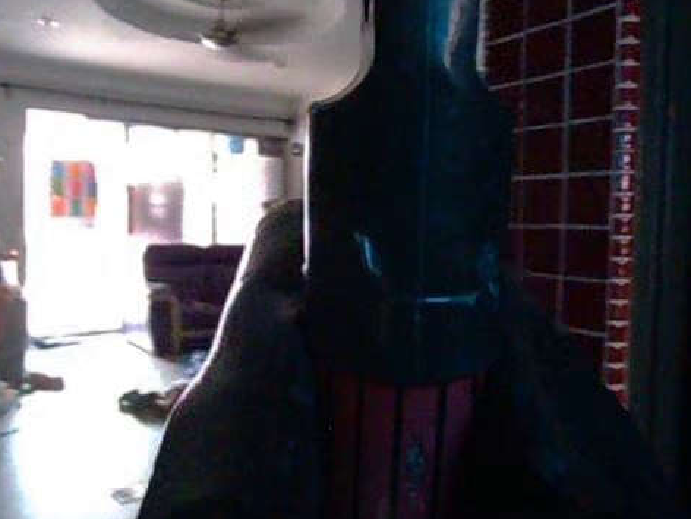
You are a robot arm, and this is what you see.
Query: If I'm looking through this camera, how far away is the point at (491,66)?
Result: 68.6 centimetres.
Query: If I'm looking through this camera, how far away is the point at (334,339)?
Result: 6.2 centimetres.
Query: If I'm looking through this camera, how far away is the red handle at (400,487)?
Result: 6.3 centimetres.
Query: If I'm looking through this camera, how far away is the point at (316,144)?
Result: 6.1 centimetres.
Query: If I'm looking through this camera, how far away is the point at (685,230)?
Result: 61.1 centimetres.
Query: If I'm looking through this camera, how far away is the point at (318,324)?
Result: 6.3 centimetres.
Query: The point at (458,380): more than 3 centimetres from the lens or not?
Result: Yes.
